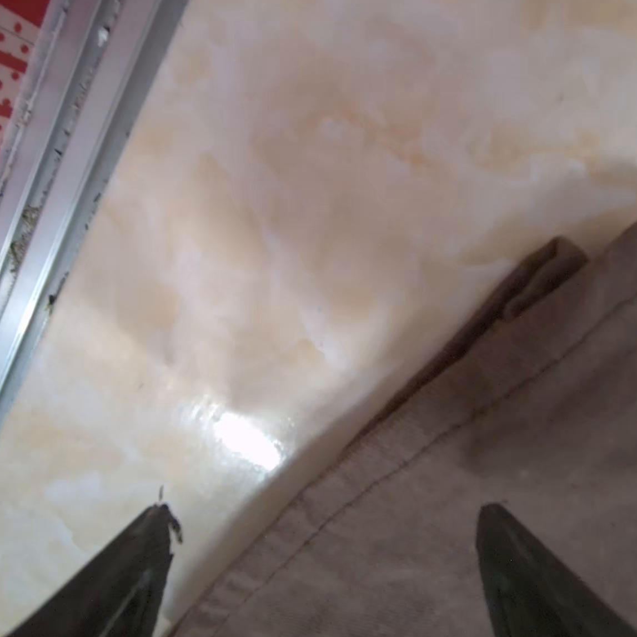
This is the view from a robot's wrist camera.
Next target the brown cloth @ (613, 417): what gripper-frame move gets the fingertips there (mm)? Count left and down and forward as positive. [-87, -12, 24]
